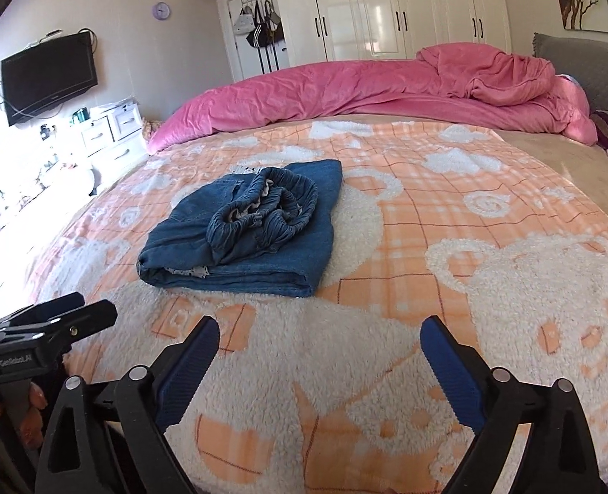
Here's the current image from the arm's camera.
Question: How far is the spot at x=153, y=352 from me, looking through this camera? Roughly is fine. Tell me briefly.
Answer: About 183 mm from the camera.

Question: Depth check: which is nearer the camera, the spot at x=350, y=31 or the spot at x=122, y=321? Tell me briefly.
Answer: The spot at x=122, y=321, it seems.

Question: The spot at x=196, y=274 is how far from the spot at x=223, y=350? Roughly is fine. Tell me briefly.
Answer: Best guess: 89 mm.

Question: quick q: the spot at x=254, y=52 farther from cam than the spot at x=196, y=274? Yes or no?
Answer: yes

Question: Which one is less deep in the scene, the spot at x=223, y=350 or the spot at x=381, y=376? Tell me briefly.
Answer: Should be the spot at x=381, y=376.

